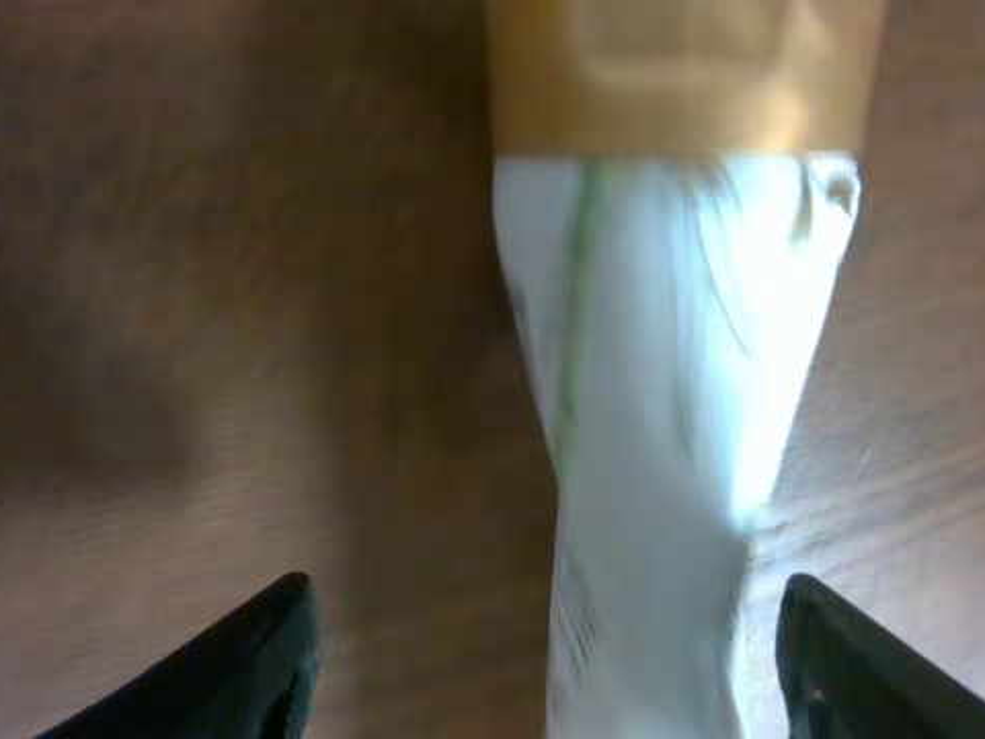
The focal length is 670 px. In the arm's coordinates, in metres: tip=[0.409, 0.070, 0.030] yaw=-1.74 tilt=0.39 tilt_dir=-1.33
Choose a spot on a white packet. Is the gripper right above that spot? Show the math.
White packet: pixel (672, 259)
Spot straight below the gripper: (472, 498)
Gap right in the image ≈ 0.019 m
Gap up in the image ≈ 0.049 m
Image right, in the arm's axes = (cos(yaw), sin(yaw)) = (cos(-1.74), sin(-1.74)) = (-0.168, -0.986)
Image up, in the arm's axes = (-sin(yaw), cos(yaw)) = (0.986, -0.168)
Move = gap right × image right + gap up × image up = 0.019 × (-0.168, -0.986) + 0.049 × (0.986, -0.168) = (0.045, -0.027) m
Goal = tip + move = (0.409, 0.070) + (0.045, -0.027) = (0.454, 0.043) m
Length of the move = √(0.045² + (-0.027)²) = 0.052 m
Lined up (within 0.02 m)? 0.052 ≥ 0.02, so no
